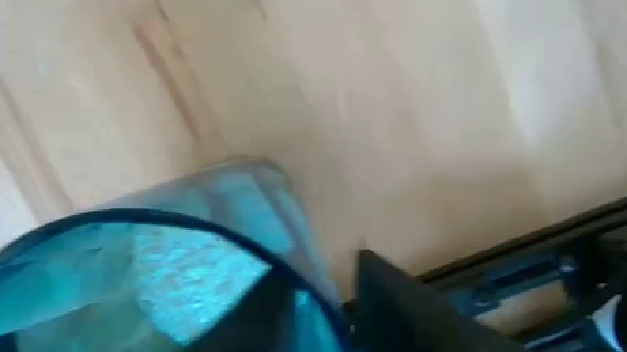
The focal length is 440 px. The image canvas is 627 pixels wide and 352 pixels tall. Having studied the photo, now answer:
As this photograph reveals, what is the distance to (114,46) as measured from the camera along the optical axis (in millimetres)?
227

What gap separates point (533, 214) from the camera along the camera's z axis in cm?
24.0

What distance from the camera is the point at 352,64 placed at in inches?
8.95

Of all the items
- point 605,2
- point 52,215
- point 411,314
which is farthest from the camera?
point 52,215

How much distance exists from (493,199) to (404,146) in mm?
55

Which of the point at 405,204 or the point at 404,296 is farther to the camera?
the point at 405,204

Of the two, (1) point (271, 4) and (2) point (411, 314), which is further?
(1) point (271, 4)

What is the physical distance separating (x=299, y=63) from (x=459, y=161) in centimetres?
9.7

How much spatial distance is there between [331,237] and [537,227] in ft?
0.359

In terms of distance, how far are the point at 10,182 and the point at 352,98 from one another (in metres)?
0.200

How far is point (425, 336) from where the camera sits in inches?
2.52

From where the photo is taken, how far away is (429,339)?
0.206ft

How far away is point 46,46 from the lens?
0.748 feet

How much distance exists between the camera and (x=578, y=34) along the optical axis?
0.731 feet

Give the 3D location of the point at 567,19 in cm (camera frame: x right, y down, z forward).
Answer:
(12.1, -7.4, 22.2)

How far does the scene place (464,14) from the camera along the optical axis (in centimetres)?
22.2

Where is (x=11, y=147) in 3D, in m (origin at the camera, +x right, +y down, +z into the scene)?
(-0.171, -0.016, 0.238)
